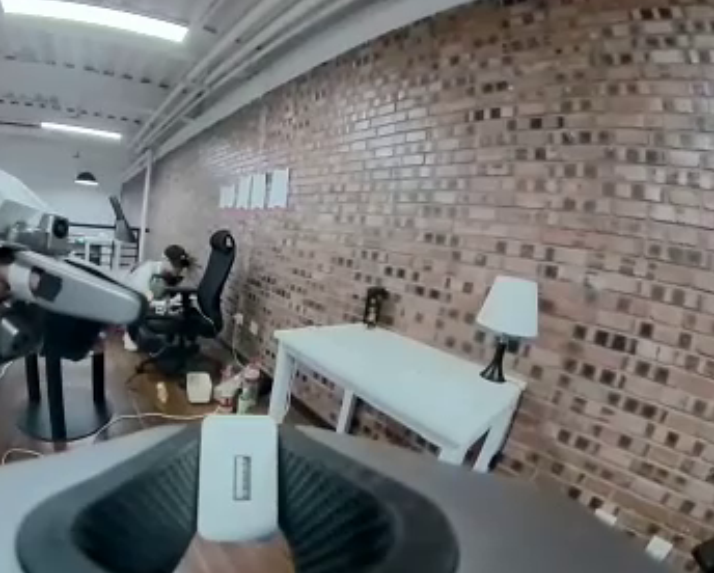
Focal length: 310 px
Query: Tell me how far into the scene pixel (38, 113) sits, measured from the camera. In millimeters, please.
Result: 2728 mm
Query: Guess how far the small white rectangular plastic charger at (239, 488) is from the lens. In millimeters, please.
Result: 97 mm
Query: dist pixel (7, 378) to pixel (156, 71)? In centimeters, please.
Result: 365.3 cm
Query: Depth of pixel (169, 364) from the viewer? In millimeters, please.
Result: 1917 mm
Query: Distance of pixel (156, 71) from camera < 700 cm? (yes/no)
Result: Yes
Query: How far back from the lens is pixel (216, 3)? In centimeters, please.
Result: 174.5 cm
